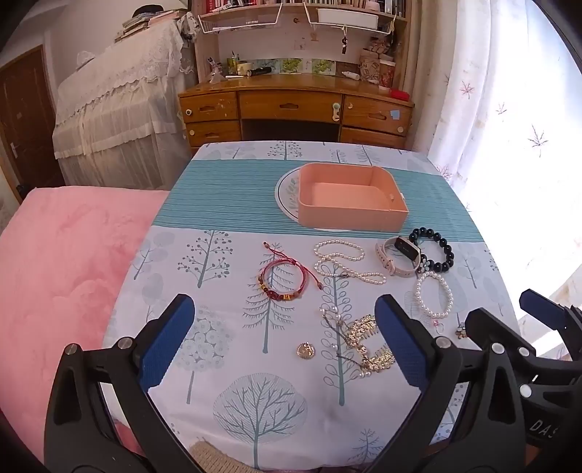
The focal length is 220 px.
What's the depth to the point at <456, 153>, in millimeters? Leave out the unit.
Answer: 598
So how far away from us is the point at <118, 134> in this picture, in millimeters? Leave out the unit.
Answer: 1000
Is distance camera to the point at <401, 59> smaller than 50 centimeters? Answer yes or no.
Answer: No.
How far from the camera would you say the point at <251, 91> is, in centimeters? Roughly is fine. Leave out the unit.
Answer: 90
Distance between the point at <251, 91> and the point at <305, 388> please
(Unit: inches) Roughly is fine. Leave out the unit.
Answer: 43
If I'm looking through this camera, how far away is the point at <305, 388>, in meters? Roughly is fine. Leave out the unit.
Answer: 0.20
